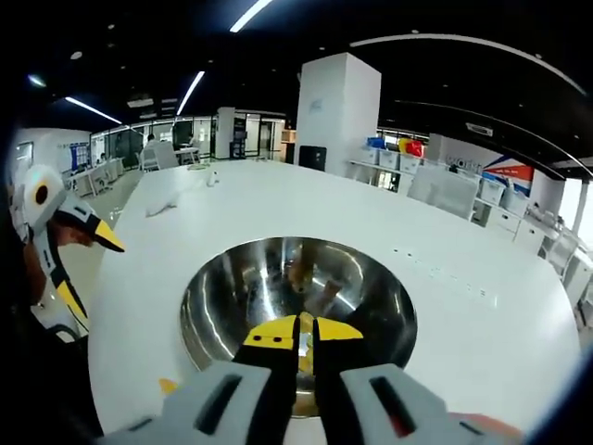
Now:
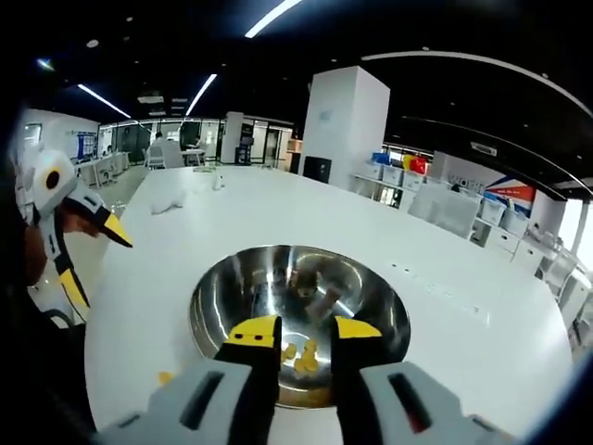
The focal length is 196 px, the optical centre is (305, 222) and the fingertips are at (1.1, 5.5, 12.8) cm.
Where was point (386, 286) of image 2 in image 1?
[390, 276]
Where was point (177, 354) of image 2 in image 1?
[176, 358]
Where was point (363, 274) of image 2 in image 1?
[364, 264]
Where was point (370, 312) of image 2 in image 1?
[371, 305]
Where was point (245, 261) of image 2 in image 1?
[235, 258]
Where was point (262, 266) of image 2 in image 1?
[255, 261]
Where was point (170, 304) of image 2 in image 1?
[166, 306]
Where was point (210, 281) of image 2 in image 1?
[199, 282]
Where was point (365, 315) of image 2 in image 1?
[366, 309]
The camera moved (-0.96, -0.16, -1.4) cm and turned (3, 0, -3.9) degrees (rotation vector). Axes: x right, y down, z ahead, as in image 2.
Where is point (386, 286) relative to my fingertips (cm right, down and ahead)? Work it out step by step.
Same point in image 1: (390, 276)
Lens distortion: small
Corrected for the turn = (390, 276) rotated by (-3, 0, 3.9) degrees = (387, 293)
Shift in y = 293 - 286 = 7 px, too small to triangulate
Estimated depth: about 19.5 cm
Right of the camera: about 9.0 cm
Down from the camera: about 7.1 cm
Offset = (right, down, depth) - fingertips = (9.0, 7.1, 19.5) - (1.1, 5.5, 12.8) = (7.9, 1.6, 6.7) cm
Between the fingers? no
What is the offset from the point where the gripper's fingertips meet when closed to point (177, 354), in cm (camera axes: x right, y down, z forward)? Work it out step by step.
Same point in image 1: (176, 358)
Lens distortion: too large to triangulate
Estimated depth: about 14.8 cm
Right of the camera: about -14.7 cm
Down from the camera: about 15.1 cm
Offset = (right, down, depth) - fingertips = (-14.7, 15.1, 14.8) - (1.1, 5.5, 12.8) = (-15.8, 9.6, 2.0) cm
Between the fingers? no
